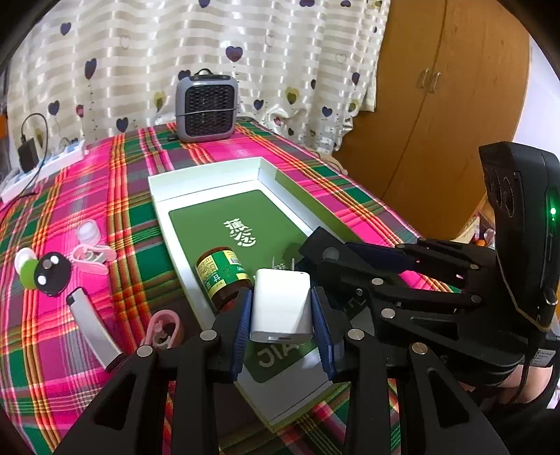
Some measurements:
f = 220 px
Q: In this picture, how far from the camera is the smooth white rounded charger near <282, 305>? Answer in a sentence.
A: It's 4.3 inches away.
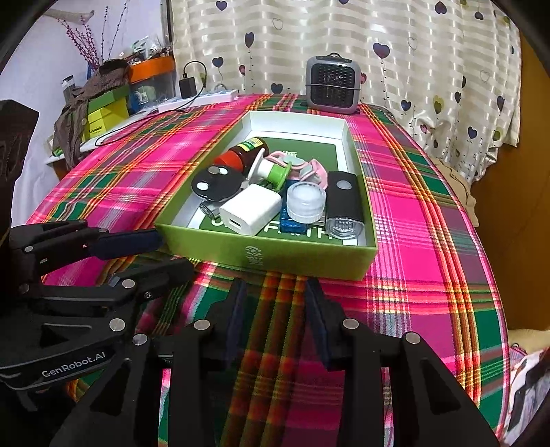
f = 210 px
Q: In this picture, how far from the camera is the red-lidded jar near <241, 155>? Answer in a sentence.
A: It's 7.8 inches away.
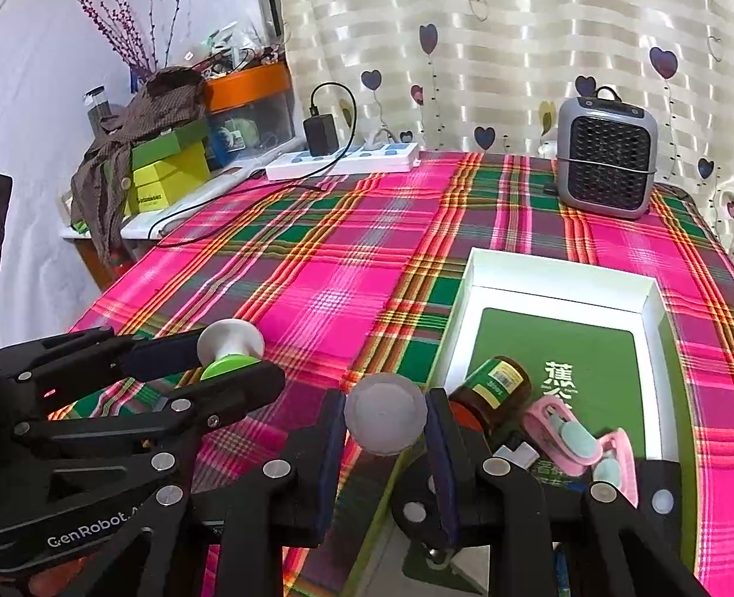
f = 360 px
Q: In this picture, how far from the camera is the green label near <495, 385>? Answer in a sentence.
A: It's 6.5 inches away.
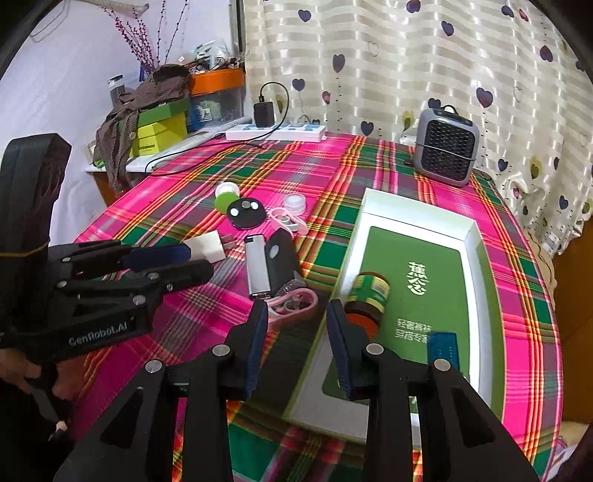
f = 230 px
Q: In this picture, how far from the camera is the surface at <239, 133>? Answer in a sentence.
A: It's 20.4 inches away.
